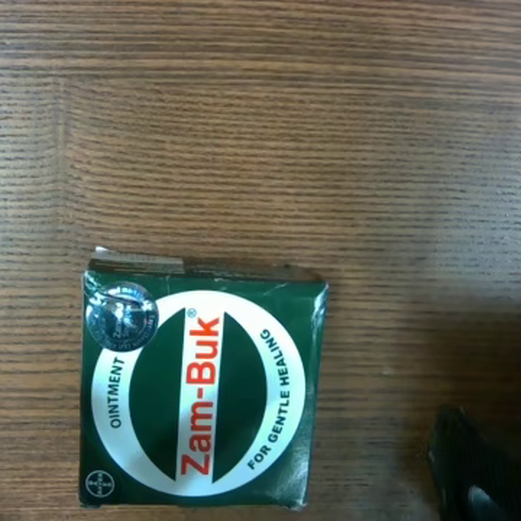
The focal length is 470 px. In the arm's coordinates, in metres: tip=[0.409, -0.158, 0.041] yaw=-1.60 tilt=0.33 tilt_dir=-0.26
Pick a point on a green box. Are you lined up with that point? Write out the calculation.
Green box: at (203, 332)
Where the gripper would land: (194, 376)
Offset right in the picture ≈ 0.003 m
Offset up in the picture ≈ 0.012 m
Picture right, in the arm's axes = (cos(yaw), sin(yaw)) = (cos(-1.60), sin(-1.60)) = (-0.029, -1.000)
Picture up, in the arm's axes = (-sin(yaw), cos(yaw)) = (1.000, -0.029)
Move = offset right × picture right + offset up × picture up = 0.003 × (-0.029, -1.000) + 0.012 × (1.000, -0.029) = (0.012, -0.003) m
Target = tip + move = (0.409, -0.158) + (0.012, -0.003) = (0.421, -0.161) m
Length of the move = √(0.012² + (-0.003)²) = 0.012 m
Lined up (within 0.02 m)? 0.012 < 0.02, so yes
